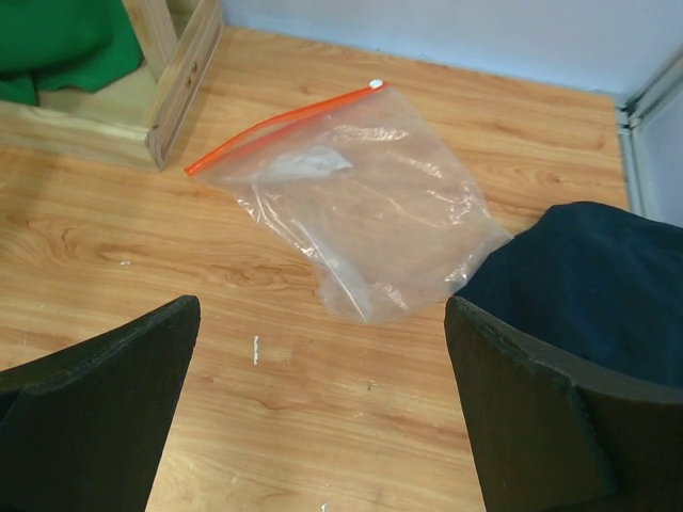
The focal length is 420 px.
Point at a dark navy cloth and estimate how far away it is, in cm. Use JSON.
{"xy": [598, 277], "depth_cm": 36.3}
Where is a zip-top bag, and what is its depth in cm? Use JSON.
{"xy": [363, 213], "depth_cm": 44.5}
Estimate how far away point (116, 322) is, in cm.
37.8
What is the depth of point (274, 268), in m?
0.41
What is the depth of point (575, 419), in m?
0.07
